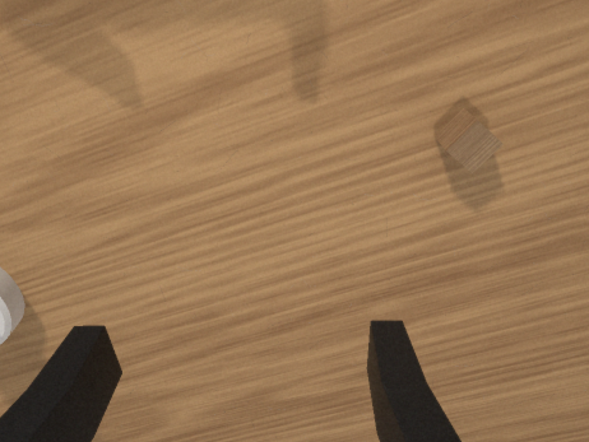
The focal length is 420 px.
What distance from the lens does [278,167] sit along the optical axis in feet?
0.86

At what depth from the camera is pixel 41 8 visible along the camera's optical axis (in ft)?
0.71

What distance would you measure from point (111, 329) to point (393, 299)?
223 mm

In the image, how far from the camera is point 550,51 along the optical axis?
0.23 m

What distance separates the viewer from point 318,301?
0.32 metres

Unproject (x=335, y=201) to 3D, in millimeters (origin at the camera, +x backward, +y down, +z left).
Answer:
(-276, -13, -27)

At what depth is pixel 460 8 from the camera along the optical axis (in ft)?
0.71

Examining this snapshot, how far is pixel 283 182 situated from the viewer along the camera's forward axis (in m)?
0.27

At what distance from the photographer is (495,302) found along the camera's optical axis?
321 mm

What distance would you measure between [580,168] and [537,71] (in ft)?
0.24

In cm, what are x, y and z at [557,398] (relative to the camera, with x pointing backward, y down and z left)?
(-38.2, 16.3, -24.3)

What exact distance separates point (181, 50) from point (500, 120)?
7.38 inches

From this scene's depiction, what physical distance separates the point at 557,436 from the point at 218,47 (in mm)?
471

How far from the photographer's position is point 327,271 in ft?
1.00

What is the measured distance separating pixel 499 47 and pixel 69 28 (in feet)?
0.75

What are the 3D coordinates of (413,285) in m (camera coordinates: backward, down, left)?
(-0.313, 0.049, -0.090)

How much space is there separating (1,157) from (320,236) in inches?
8.09

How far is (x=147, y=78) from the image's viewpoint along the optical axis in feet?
0.77
